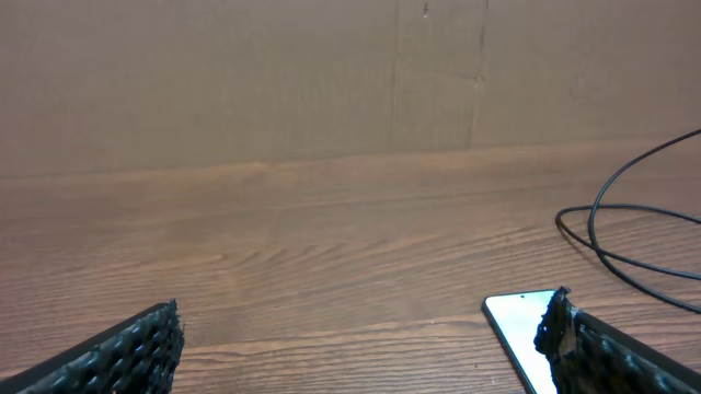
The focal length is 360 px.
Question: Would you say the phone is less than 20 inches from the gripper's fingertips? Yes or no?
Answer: Yes

